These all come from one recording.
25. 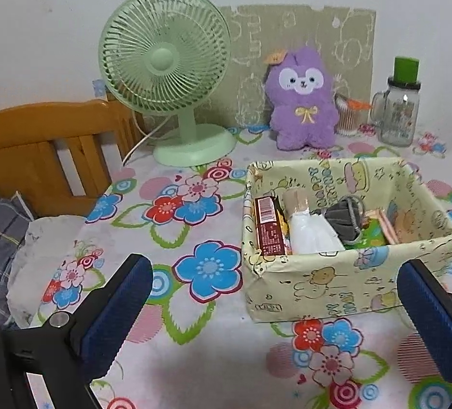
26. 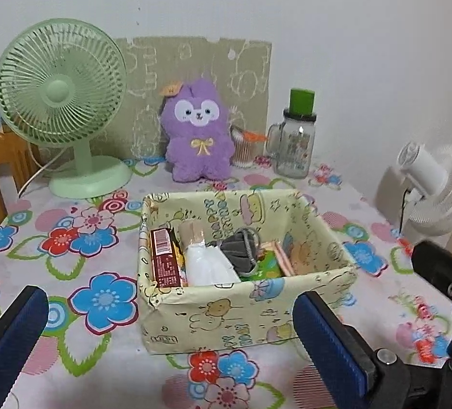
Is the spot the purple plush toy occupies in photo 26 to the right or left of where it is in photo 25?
left
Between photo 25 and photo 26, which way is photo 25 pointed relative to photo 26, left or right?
left
